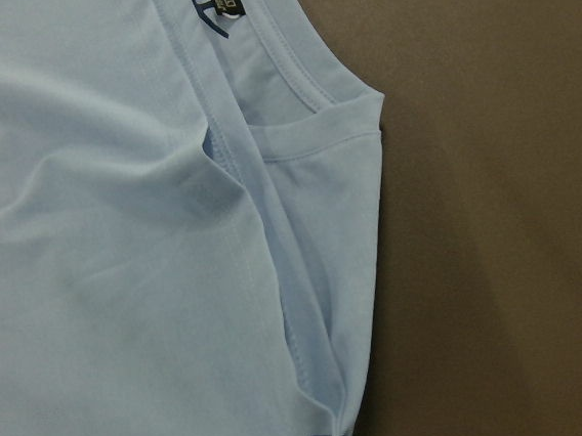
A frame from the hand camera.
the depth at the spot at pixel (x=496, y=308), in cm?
About 19.1 cm.

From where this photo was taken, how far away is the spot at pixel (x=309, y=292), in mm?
About 200 mm.

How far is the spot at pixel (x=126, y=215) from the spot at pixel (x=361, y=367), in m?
About 0.130 m.

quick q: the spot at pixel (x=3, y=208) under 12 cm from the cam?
No.

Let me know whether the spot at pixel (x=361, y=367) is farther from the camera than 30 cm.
No.

